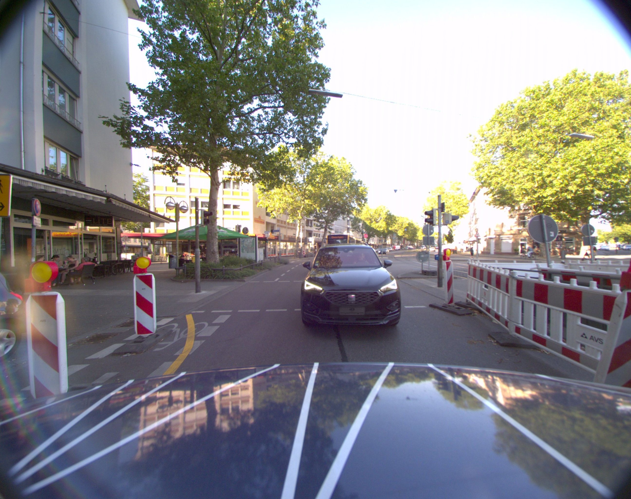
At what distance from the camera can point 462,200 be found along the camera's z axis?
162ft

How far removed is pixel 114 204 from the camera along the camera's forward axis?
933 centimetres

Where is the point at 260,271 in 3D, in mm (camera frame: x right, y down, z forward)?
(-3638, 1288, 14390)

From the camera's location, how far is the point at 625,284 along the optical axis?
4.12 m

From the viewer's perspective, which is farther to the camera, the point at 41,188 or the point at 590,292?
the point at 41,188

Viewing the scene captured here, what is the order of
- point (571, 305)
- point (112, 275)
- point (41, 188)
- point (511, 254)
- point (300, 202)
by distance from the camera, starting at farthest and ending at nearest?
point (511, 254) → point (300, 202) → point (112, 275) → point (41, 188) → point (571, 305)

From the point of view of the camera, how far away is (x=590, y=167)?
21519mm

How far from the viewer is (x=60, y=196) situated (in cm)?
713

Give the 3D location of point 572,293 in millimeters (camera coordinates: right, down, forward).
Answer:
(2938, 480, 2543)

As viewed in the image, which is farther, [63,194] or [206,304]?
[63,194]

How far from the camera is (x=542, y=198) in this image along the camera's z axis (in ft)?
92.7

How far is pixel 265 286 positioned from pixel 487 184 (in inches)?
1340

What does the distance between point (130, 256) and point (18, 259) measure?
83.4 ft

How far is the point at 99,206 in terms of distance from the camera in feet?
33.2

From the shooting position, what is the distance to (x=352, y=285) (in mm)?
3970

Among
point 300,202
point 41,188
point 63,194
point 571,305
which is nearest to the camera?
point 571,305

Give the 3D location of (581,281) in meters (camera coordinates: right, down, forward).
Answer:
(5.91, 0.66, 4.95)

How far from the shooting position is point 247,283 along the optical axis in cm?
1048

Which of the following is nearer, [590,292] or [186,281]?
[590,292]

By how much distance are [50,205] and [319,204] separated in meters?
23.1

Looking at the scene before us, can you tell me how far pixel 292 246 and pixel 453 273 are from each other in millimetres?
44103

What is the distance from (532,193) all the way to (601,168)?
5028 mm

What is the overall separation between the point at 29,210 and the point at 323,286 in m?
7.21
